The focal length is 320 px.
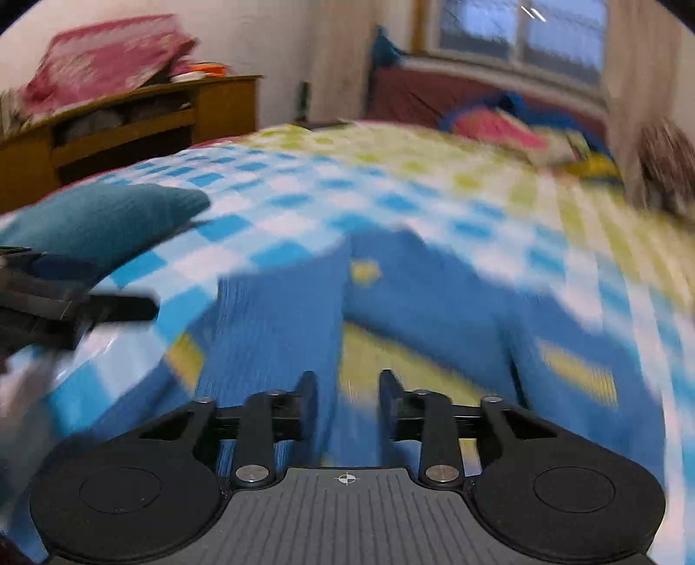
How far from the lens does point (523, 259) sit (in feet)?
1.175

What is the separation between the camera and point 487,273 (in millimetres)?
325

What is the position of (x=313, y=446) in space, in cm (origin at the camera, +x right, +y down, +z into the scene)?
(-1.8, 7.5, 15.4)

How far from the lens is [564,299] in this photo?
30.0cm

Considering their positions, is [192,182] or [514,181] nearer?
[192,182]

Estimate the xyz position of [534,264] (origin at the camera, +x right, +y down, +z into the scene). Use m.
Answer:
(0.228, -0.044, 0.351)

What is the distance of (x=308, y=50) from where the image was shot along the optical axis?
1.906m

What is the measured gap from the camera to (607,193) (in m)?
0.784

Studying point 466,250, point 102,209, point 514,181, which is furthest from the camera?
point 514,181

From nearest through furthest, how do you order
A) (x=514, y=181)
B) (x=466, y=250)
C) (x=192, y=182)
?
(x=466, y=250), (x=192, y=182), (x=514, y=181)

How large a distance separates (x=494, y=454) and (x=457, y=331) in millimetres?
163

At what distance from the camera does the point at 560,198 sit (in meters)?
0.620

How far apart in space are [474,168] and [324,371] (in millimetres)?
708

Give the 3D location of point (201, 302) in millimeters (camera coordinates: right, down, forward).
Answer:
(-120, 2, 243)

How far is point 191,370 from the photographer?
0.612 ft

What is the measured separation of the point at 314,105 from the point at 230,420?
7.862 feet

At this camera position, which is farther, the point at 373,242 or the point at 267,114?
the point at 267,114

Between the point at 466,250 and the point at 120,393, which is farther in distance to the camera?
the point at 466,250

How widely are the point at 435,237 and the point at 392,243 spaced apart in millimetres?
103

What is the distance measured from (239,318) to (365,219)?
0.760 ft

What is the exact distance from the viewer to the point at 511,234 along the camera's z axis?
411mm

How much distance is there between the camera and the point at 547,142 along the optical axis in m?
1.237

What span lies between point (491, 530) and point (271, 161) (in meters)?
0.695
